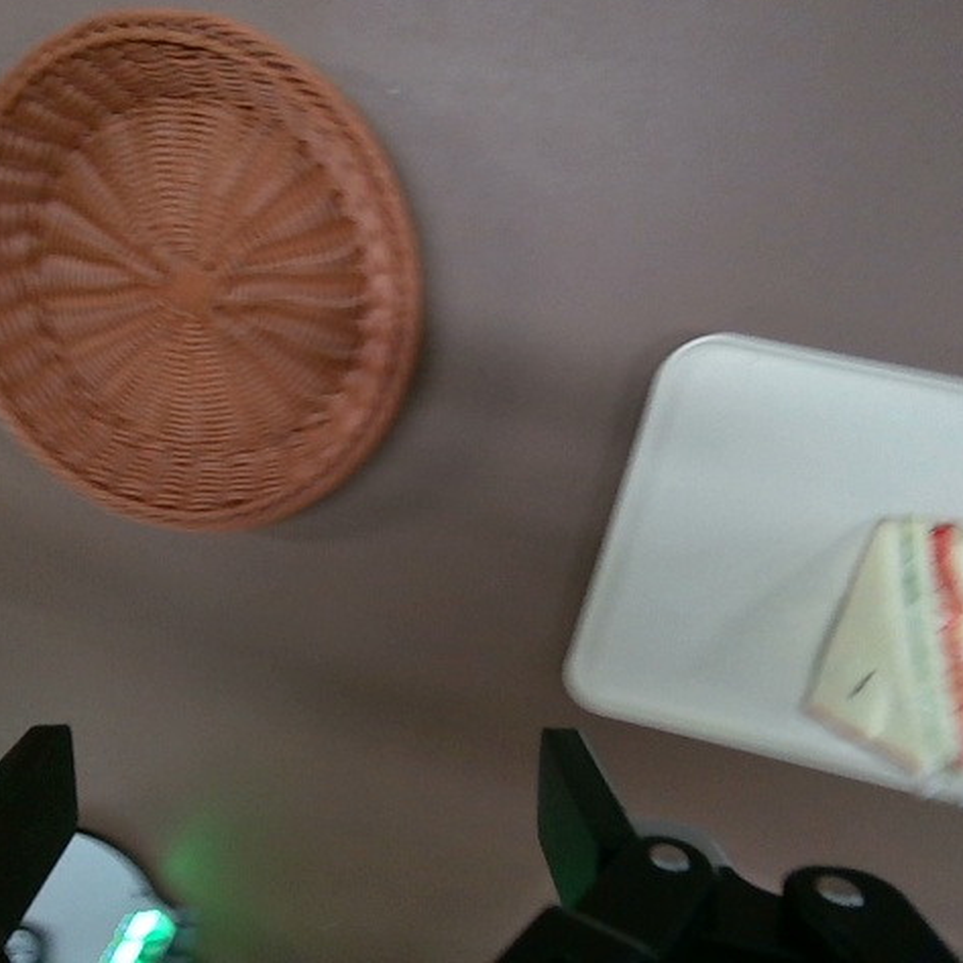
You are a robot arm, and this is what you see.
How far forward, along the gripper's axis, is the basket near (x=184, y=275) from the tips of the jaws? For the fingertips to be even with the basket near (x=184, y=275), the arm must advance 353 mm.
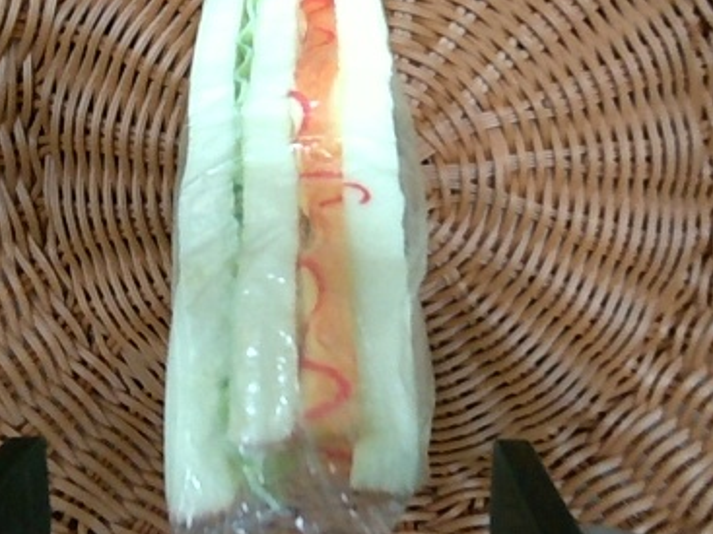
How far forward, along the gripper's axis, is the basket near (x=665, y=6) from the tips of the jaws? For the fingertips to be even with the basket near (x=665, y=6), the arm must advance 78 mm.
